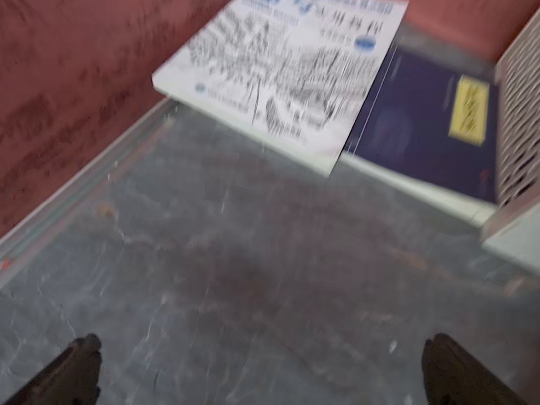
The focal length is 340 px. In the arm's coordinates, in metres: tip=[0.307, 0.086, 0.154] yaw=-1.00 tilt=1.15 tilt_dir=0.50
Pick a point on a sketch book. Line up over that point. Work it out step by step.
Sketch book: at (278, 58)
Where the gripper would land: (228, 403)
Error right in the image ≈ 0.035 m
Error up in the image ≈ 0.282 m
Image right, in the arm's axes = (cos(yaw), sin(yaw)) = (cos(-1.00), sin(-1.00)) = (0.540, -0.841)
Image up, in the arm's axes = (-sin(yaw), cos(yaw)) = (0.841, 0.540)
Move = error right * image right + error up * image up = 0.035 * (0.540, -0.841) + 0.282 * (0.841, 0.540) = (0.256, 0.123) m
Goal = tip + move = (0.307, 0.086) + (0.256, 0.123) = (0.563, 0.209) m
Length of the move = sqrt(0.256^2 + 0.123^2) = 0.284 m
Lined up already (within 0.02 m)? 0.284 >= 0.02, so no
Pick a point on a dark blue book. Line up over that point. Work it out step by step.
Dark blue book: at (419, 114)
Where the gripper would land: (228, 403)
Error right in the image ≈ 0.177 m
Error up in the image ≈ 0.226 m
Image right, in the arm's axes = (cos(yaw), sin(yaw)) = (cos(-1.00), sin(-1.00)) = (0.540, -0.841)
Image up, in the arm's axes = (-sin(yaw), cos(yaw)) = (0.841, 0.540)
Move = error right * image right + error up * image up = 0.177 * (0.540, -0.841) + 0.226 * (0.841, 0.540) = (0.286, -0.027) m
Goal = tip + move = (0.307, 0.086) + (0.286, -0.027) = (0.593, 0.059) m
Length of the move = sqrt(0.286^2 + (-0.027)^2) = 0.287 m
Lined up already (within 0.02 m)? 0.287 >= 0.02, so no
